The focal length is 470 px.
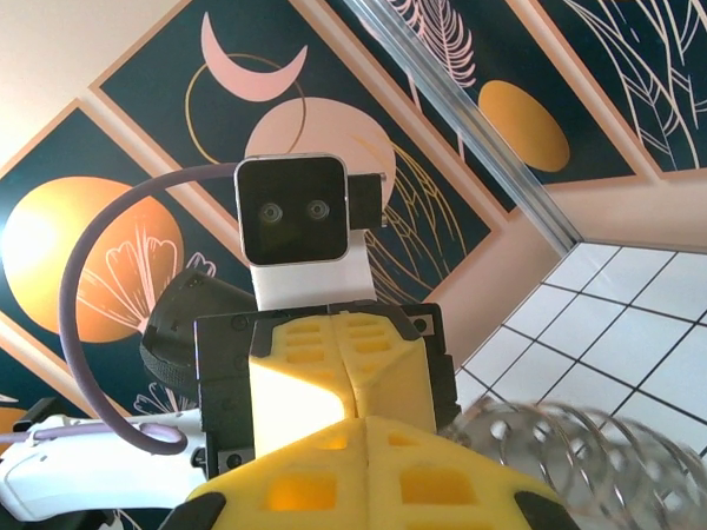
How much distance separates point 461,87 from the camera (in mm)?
766

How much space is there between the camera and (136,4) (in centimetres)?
69.5

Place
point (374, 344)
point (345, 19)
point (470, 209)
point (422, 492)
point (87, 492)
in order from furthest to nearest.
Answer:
point (470, 209)
point (345, 19)
point (87, 492)
point (374, 344)
point (422, 492)

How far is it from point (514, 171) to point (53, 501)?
767 millimetres

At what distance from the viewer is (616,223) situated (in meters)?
0.716

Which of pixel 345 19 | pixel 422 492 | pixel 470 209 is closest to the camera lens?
pixel 422 492

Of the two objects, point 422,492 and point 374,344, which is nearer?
point 422,492

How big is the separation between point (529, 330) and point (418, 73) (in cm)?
45.4

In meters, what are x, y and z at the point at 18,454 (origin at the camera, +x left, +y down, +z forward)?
(0.248, 0.140, 0.341)

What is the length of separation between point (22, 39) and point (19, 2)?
1.90 inches

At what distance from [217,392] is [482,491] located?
0.134m

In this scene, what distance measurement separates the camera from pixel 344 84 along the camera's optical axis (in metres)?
0.768

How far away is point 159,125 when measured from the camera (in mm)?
721

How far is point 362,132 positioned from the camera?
2.569 ft

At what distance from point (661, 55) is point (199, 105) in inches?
24.03

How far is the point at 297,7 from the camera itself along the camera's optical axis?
740mm

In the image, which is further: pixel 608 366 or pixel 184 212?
pixel 184 212

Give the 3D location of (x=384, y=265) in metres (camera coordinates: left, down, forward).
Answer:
(-0.055, 0.001, 0.815)

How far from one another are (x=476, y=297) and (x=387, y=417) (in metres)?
0.777

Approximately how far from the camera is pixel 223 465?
0.181 m

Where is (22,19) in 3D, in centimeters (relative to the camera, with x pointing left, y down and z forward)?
(47.1, -35.0, 66.7)

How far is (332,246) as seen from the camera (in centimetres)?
18.8

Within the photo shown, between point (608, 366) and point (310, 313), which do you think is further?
point (608, 366)
